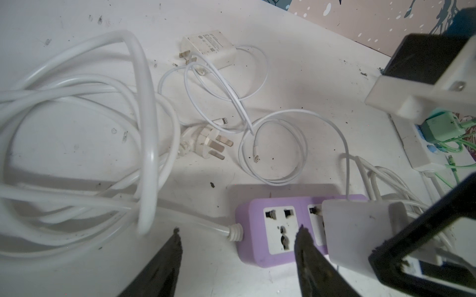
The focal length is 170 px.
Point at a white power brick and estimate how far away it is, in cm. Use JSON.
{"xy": [210, 43], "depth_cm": 21.7}
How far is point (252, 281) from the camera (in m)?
0.148
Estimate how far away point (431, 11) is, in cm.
50.3
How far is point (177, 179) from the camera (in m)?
0.159
